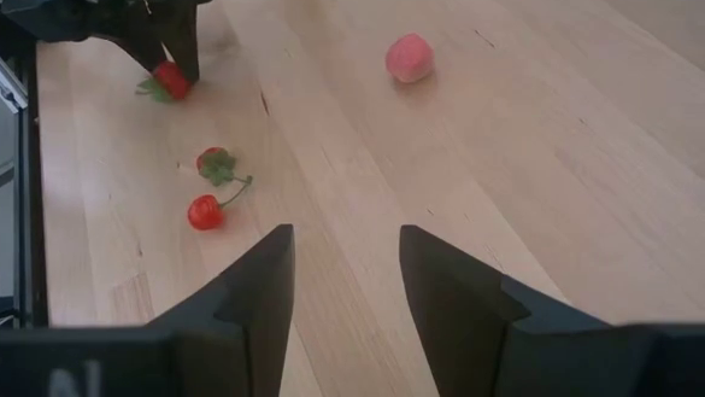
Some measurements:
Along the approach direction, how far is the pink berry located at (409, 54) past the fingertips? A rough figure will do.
18 cm
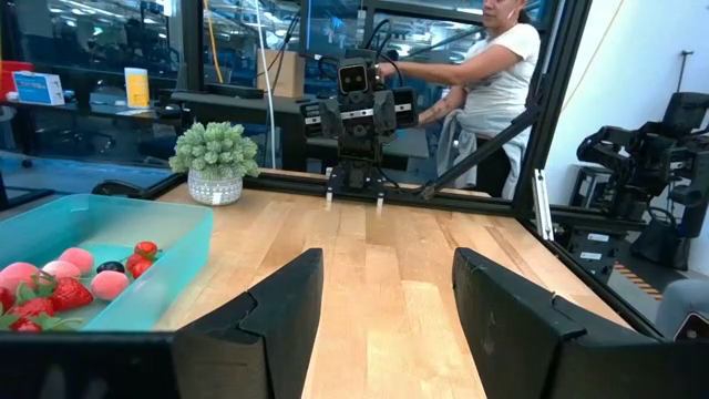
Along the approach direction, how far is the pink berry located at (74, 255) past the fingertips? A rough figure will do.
25 cm
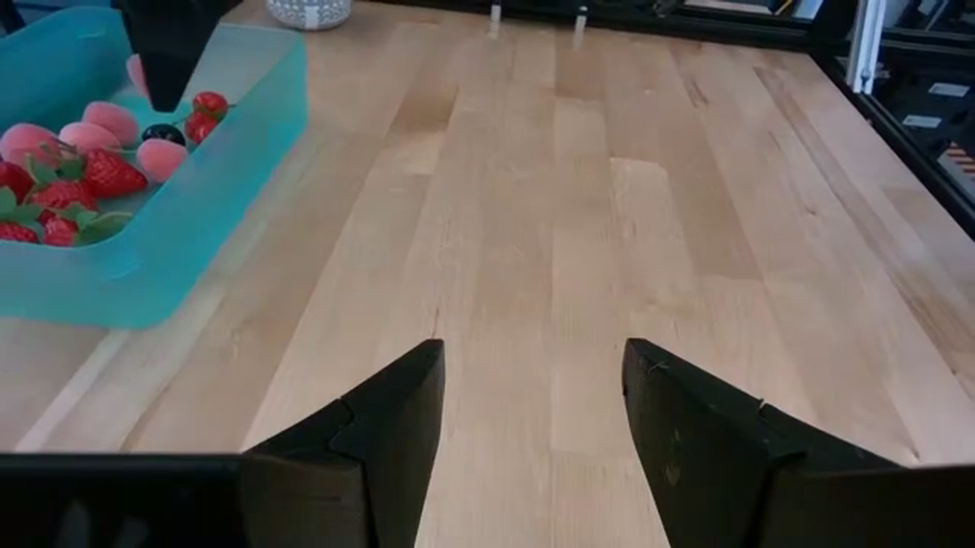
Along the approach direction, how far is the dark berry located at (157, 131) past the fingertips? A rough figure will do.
27 cm
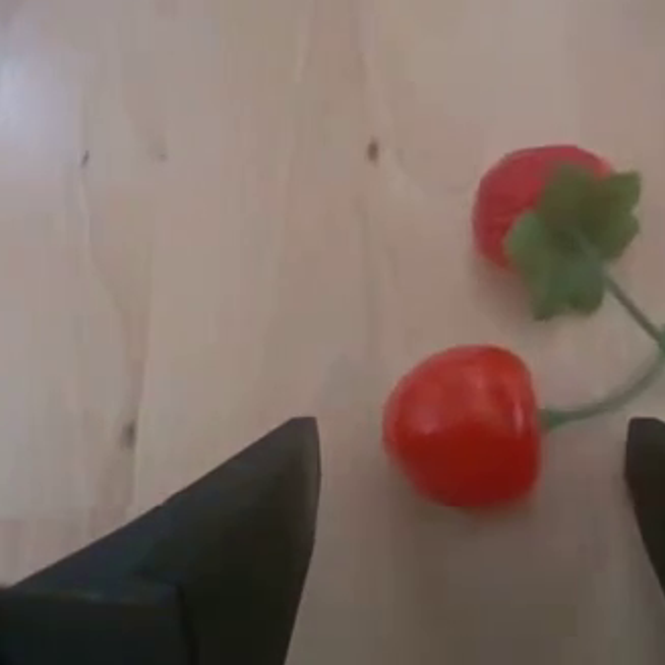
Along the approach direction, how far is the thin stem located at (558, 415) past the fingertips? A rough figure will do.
1 cm
